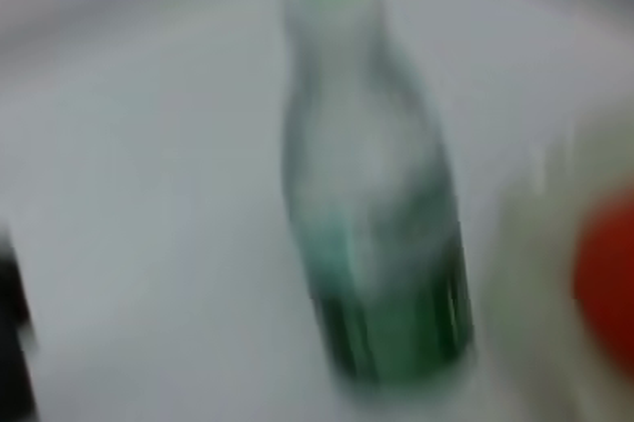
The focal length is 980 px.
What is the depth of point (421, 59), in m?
0.603
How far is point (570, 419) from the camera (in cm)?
38.0
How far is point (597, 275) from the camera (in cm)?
36.8
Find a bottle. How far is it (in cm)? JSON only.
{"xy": [379, 219], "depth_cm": 32.3}
